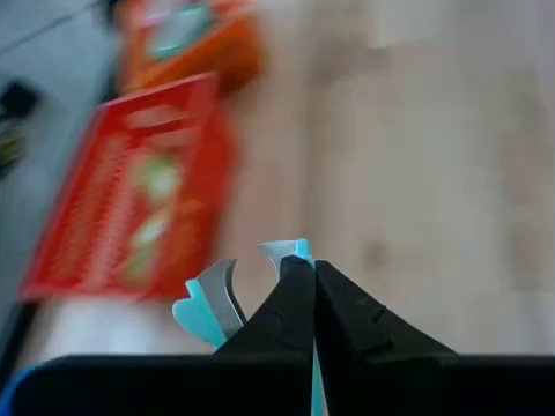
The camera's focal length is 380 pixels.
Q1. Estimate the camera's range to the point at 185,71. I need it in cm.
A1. 35.1cm

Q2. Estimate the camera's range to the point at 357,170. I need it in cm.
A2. 26.5cm

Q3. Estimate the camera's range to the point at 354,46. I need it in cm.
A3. 32.0cm

